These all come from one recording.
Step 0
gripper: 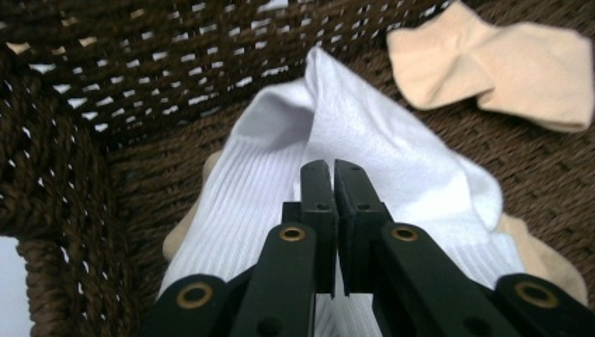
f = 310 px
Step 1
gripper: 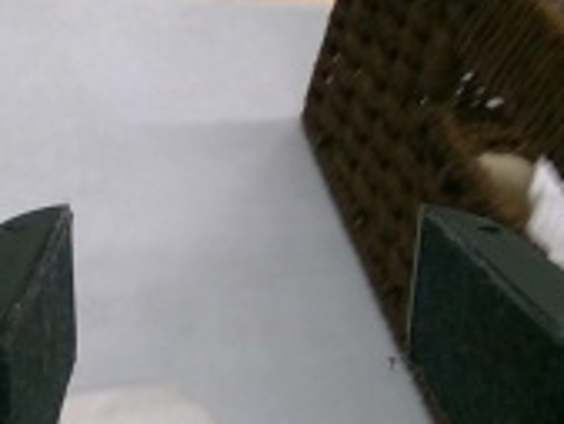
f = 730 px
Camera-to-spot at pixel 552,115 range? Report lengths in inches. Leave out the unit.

7.5

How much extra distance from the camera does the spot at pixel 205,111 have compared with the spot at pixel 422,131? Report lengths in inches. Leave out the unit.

3.5

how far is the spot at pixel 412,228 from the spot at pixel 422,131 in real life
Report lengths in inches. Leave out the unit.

1.3

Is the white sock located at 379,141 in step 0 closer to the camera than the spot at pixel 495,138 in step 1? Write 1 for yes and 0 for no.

1

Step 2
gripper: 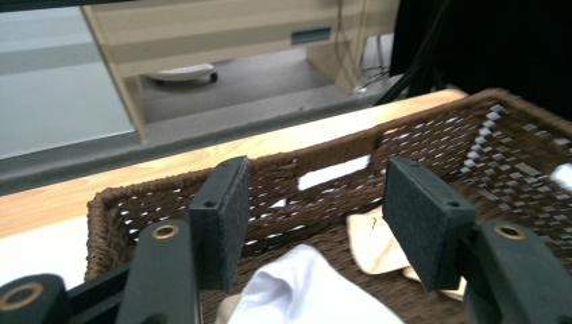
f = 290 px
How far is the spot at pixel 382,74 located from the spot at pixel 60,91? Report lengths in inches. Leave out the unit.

65.6

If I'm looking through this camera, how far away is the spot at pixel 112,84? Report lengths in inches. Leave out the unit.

48.3

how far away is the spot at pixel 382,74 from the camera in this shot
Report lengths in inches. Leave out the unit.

71.8

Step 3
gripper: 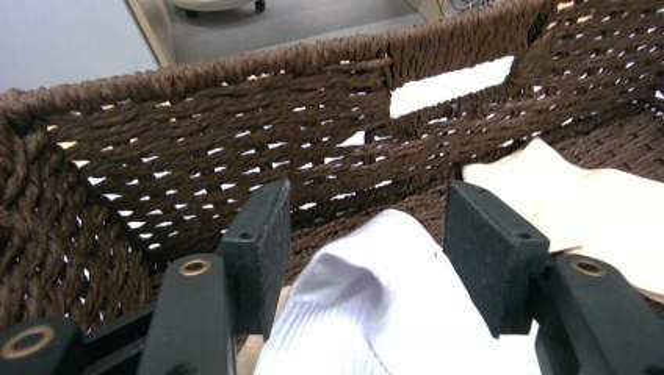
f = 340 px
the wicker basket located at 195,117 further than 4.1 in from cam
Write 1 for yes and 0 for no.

1

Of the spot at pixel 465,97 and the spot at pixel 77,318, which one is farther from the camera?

spot at pixel 465,97

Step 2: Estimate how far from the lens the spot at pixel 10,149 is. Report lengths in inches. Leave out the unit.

48.3

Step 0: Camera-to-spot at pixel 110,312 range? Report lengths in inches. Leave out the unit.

4.7

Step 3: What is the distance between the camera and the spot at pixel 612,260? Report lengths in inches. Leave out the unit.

6.9

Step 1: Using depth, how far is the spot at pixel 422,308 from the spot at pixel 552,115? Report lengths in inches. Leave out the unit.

4.2

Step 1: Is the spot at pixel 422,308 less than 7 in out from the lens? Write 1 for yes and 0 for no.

1

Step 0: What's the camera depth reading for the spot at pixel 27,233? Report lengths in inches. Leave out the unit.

3.8

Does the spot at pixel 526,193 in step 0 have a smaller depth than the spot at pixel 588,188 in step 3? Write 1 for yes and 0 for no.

1

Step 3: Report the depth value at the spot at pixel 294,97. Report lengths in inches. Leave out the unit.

5.9

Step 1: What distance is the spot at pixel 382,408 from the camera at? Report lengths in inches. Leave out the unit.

9.6

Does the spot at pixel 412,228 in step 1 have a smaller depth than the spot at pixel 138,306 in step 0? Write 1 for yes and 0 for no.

0

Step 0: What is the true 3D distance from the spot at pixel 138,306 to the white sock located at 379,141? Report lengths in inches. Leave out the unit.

5.3

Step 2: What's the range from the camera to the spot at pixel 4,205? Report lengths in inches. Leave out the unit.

14.2

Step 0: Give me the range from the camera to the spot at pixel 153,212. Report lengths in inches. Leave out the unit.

6.7

